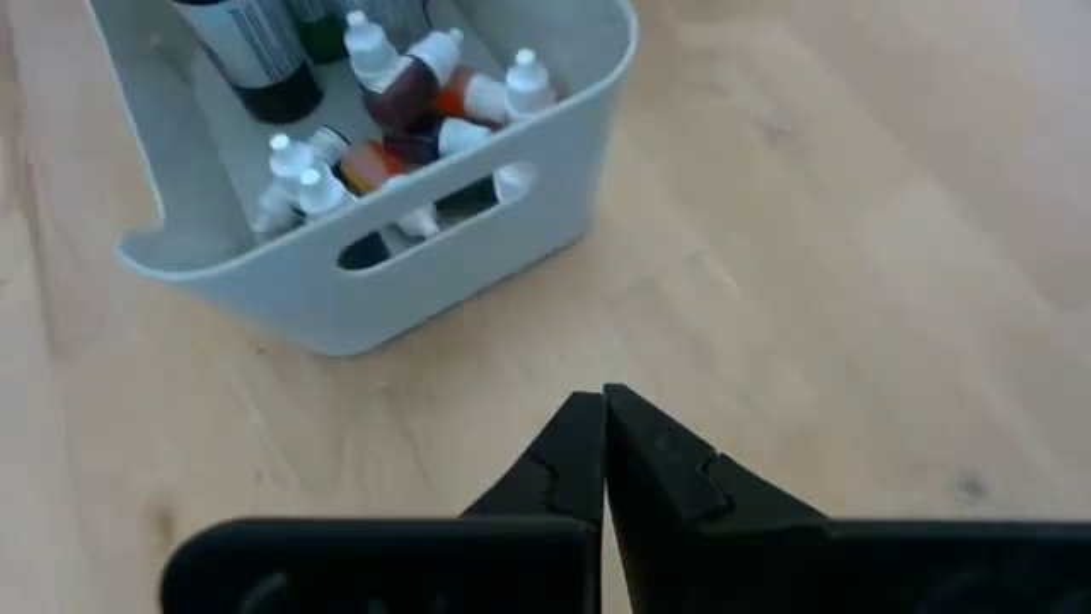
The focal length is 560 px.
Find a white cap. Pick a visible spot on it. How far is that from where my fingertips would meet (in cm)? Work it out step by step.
Where the fingertips would meet: at (604, 407), depth ≈ 10.9 cm
White cap: at (532, 96), depth ≈ 18.5 cm
Forward = object depth − fingertip depth = 18.5 − 10.9 = 7.6 cm
Right of the fingertips ≈ -1.6 cm
Down from the fingertips ≈ -9.0 cm
Distance = √(forward² + right² + down²) = √(7.6² + (-1.6)² + (-9.0)²) = 11.9 cm
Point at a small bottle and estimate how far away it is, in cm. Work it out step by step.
Pixel: (437, 137)
Edge pixels: (392, 151), (471, 124)
Size in the image = √((471 − 392)² + (151 − 124)²) = 83 px
True size ≈ 3.1 cm
Distance = focal length × true size ÷ size in the image = 560 × 3.1 ÷ 83 = 20.9 cm
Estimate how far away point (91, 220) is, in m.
0.225
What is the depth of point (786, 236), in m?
0.207
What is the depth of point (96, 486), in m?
0.184
